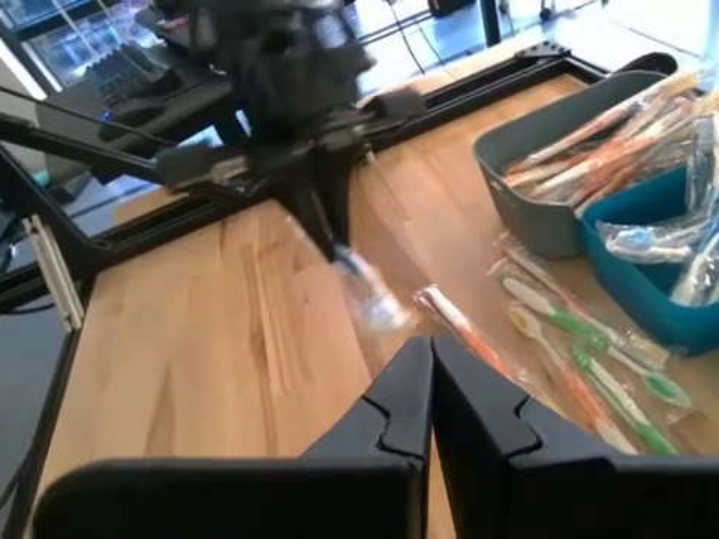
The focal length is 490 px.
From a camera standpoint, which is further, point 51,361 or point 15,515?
point 51,361

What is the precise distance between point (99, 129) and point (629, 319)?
2.950 feet

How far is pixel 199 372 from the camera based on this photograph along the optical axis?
0.482 meters

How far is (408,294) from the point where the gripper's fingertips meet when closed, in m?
0.358

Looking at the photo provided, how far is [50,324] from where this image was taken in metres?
0.635

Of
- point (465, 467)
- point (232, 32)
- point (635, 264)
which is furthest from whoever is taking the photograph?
point (635, 264)

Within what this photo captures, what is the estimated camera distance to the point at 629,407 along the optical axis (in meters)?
0.311

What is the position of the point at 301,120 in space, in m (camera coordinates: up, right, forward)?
(0.093, -0.035, 0.303)

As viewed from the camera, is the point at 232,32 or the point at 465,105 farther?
the point at 465,105

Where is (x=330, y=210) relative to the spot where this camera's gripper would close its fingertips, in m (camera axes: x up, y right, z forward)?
(0.059, -0.037, 0.225)

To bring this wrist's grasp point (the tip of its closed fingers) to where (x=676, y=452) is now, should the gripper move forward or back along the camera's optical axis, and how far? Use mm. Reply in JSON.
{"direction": "forward", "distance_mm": 174}

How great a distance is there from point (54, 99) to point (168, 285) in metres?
0.840

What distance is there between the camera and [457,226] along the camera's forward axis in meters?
0.511

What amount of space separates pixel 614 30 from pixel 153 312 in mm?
2875

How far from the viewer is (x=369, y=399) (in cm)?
7.3

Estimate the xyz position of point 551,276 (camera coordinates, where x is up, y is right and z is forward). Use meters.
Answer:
(-0.006, 0.170, 0.416)

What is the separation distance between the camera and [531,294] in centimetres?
41.0

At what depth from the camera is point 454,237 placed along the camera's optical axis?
1.645 ft

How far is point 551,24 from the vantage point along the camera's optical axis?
282.0 centimetres

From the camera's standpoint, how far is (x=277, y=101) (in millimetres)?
296

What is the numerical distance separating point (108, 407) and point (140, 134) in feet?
1.806

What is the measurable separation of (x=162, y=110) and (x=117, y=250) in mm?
332

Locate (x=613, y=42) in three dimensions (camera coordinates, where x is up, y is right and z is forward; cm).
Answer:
(119.3, 133.3, 244.3)

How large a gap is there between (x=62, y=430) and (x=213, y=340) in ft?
0.540

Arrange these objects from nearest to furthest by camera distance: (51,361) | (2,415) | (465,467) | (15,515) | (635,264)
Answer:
(465,467) → (635,264) → (15,515) → (51,361) → (2,415)

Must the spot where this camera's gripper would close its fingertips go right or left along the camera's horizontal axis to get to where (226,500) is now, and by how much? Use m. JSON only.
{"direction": "left", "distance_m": 0.027}

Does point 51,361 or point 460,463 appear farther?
point 51,361
